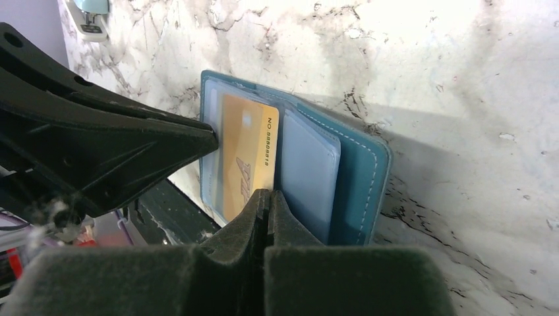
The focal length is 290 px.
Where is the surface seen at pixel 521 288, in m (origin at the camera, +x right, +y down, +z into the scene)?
(0.078, 0.042, 0.092)

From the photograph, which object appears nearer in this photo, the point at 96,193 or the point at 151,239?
the point at 96,193

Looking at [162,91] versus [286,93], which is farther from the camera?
[162,91]

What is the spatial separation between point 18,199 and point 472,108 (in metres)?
0.206

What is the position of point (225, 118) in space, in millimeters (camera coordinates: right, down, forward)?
(-34, -25, 174)

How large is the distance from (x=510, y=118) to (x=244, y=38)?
133 millimetres

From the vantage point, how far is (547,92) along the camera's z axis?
7.8cm

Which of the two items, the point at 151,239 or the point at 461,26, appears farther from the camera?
the point at 151,239

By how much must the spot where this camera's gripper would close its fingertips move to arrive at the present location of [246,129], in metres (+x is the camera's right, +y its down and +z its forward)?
(-0.014, -0.035, 0.007)

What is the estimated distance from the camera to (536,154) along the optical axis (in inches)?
3.25

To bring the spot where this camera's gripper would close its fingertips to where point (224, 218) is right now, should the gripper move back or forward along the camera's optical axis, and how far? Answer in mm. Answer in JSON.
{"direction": "forward", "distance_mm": 48}

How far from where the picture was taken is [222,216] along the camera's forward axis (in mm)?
199

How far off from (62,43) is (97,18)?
31.2 cm

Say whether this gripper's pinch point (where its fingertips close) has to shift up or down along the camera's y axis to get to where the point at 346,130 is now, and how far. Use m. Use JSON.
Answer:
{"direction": "up", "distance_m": 0.030}

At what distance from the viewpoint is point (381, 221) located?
12.4 centimetres

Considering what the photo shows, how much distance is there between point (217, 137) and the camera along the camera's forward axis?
0.187 m

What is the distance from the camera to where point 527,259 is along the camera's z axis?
0.089 m

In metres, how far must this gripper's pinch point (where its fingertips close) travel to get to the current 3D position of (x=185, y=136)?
0.064

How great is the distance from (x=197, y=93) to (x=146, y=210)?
21.6cm

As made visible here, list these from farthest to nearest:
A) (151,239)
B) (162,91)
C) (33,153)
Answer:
1. (151,239)
2. (162,91)
3. (33,153)

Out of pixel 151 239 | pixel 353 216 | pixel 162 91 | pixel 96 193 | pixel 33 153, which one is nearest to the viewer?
pixel 353 216

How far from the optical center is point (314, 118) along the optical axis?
4.85 inches

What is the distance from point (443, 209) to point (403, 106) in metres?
0.041

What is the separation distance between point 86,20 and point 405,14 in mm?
361

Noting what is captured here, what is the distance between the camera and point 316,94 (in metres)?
0.135

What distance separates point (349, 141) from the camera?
0.355ft

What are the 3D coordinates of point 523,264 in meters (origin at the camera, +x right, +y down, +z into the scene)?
(0.077, 0.033, 0.090)
